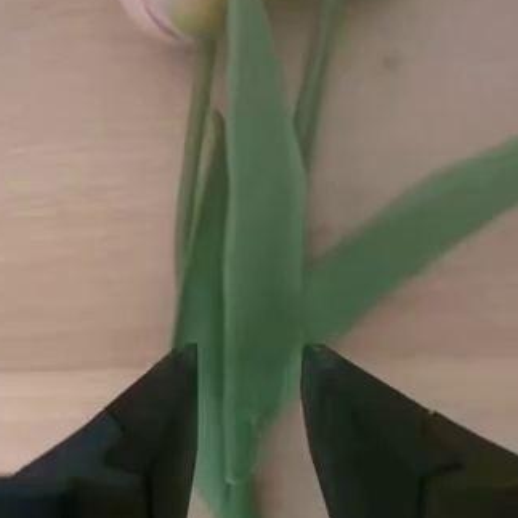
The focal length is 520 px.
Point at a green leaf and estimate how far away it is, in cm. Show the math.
Pixel: (461, 198)
Opposite edges: (431, 175), (472, 233)
Apparent size = sqrt((472 - 431)**2 + (233 - 175)**2) = 71 px
True size ~ 1.6 cm
Distance = focal length * true size / apparent size = 520 * 1.6 / 71 = 11.7 cm
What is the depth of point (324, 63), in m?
0.12
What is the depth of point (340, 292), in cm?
12.2
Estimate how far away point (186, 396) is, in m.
0.08
